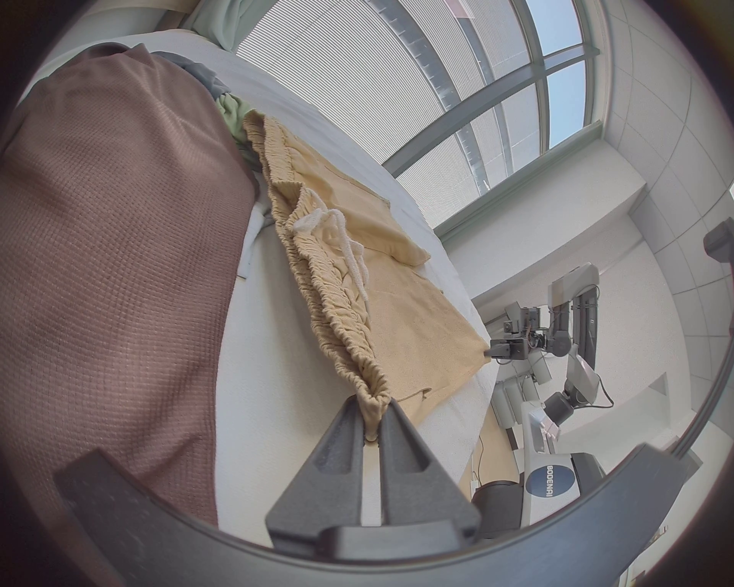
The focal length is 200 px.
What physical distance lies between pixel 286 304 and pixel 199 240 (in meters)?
0.079

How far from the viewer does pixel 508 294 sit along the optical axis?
7.234 ft

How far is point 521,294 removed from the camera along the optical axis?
2.125m

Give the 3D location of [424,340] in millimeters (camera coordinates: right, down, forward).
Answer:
(83, 66, 271)

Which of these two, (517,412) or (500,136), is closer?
(500,136)

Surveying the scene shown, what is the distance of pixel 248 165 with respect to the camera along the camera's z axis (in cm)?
17.8

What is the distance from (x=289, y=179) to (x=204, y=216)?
0.262 feet

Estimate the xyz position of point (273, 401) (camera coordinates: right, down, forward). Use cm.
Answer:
(-5.7, 6.6, 10.5)

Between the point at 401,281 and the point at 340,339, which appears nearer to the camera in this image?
the point at 340,339

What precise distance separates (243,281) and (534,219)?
246.8 centimetres

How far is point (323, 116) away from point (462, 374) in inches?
48.22

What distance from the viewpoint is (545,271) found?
1.958 m

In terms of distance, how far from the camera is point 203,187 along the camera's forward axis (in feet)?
0.319

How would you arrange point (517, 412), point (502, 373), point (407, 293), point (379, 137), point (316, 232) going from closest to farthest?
point (316, 232)
point (407, 293)
point (379, 137)
point (517, 412)
point (502, 373)

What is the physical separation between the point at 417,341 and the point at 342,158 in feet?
1.741

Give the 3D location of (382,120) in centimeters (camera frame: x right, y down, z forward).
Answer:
(11.1, -117.6, 106.9)

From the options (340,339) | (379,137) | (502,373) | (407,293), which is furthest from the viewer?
(502,373)

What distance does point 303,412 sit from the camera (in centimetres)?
11.6

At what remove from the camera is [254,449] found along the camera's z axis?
8.1 centimetres

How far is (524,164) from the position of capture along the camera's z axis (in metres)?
1.513

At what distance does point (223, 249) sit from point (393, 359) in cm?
18.0

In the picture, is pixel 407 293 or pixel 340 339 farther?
pixel 407 293

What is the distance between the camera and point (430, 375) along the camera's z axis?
234mm
